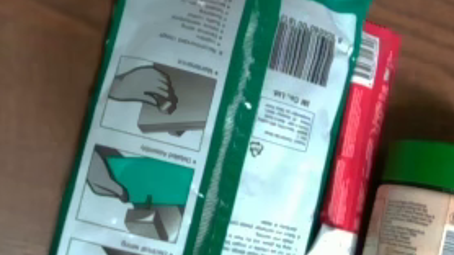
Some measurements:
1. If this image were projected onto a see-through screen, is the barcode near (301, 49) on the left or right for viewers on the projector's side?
right
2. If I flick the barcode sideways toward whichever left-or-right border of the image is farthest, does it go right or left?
left
